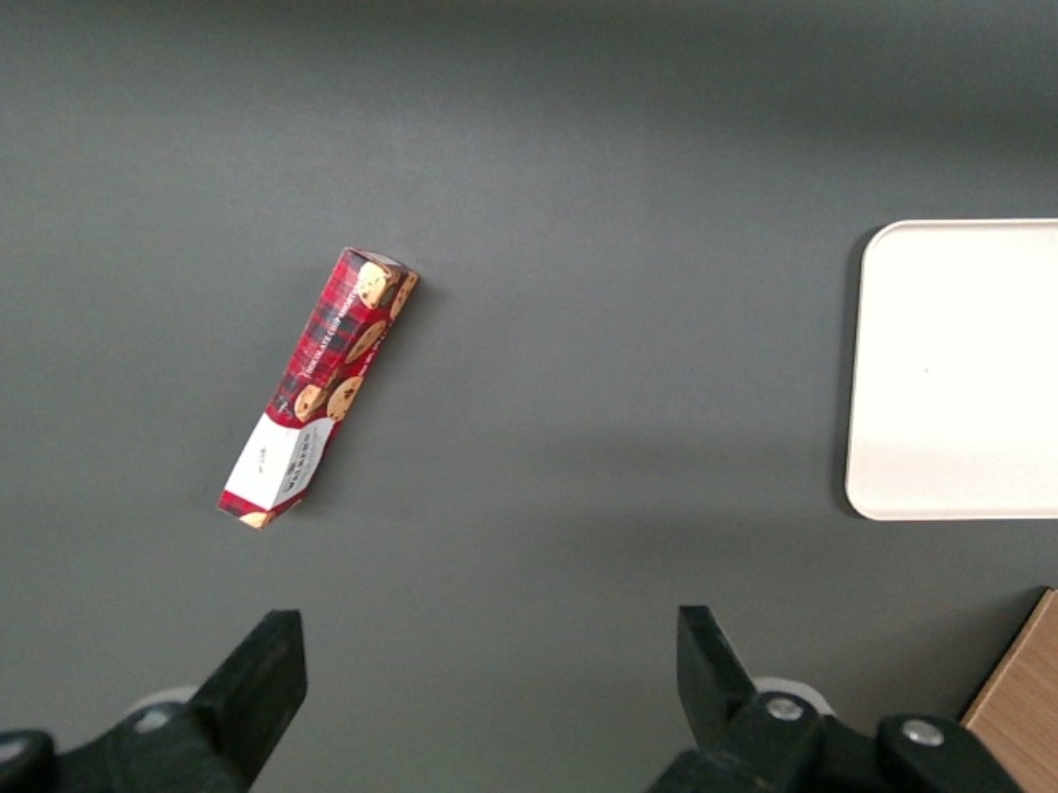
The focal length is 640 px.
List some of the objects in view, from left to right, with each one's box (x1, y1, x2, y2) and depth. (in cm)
1. red cookie box: [218, 248, 418, 529], 44.6 cm
2. white rectangular tray: [846, 220, 1058, 520], 55.3 cm

